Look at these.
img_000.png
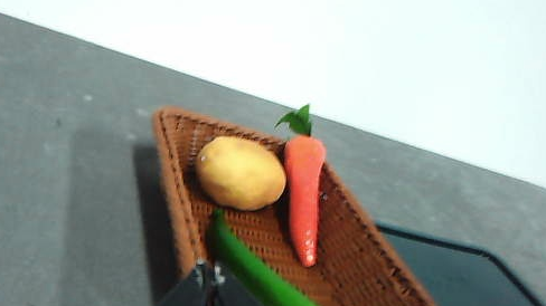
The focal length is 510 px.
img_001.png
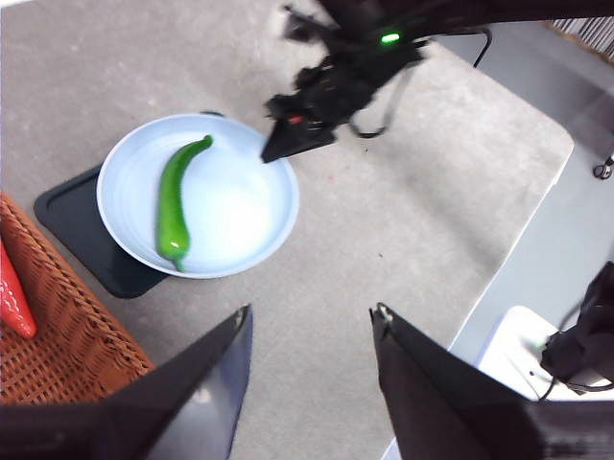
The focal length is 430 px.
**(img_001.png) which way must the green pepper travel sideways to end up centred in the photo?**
right

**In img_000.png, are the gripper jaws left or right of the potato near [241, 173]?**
left

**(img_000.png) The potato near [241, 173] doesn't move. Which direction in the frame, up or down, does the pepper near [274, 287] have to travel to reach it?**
up

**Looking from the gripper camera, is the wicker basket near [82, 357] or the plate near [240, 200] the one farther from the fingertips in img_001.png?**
the plate

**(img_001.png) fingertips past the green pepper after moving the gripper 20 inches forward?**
yes

